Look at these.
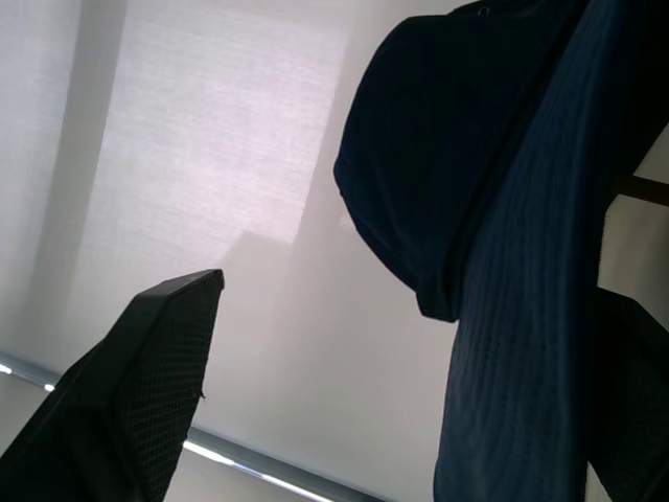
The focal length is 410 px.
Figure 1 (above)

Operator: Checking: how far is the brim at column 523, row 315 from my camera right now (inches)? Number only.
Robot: 2.9
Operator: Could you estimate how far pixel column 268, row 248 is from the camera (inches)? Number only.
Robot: 26.5
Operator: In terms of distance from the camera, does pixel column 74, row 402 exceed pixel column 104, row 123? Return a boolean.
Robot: false
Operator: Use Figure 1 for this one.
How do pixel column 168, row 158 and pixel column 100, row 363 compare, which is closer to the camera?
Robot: pixel column 100, row 363
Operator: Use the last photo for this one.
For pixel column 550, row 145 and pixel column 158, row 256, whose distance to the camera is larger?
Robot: pixel column 158, row 256
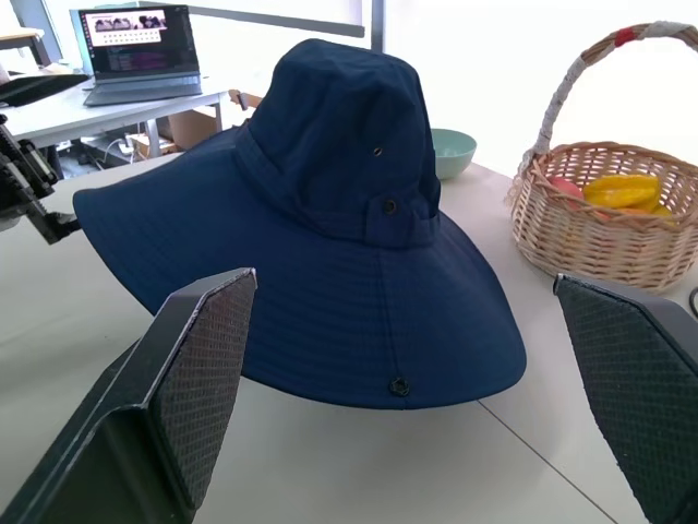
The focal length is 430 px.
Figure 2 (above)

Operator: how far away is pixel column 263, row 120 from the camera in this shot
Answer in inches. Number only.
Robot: 11.0
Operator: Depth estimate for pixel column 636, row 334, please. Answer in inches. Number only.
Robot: 2.9
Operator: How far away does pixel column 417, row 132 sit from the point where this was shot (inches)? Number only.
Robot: 10.7
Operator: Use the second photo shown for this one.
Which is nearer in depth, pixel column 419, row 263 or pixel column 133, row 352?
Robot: pixel column 133, row 352
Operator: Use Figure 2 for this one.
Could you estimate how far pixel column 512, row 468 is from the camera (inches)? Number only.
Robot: 12.0
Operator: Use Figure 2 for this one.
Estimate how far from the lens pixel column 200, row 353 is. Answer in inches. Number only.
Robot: 2.8
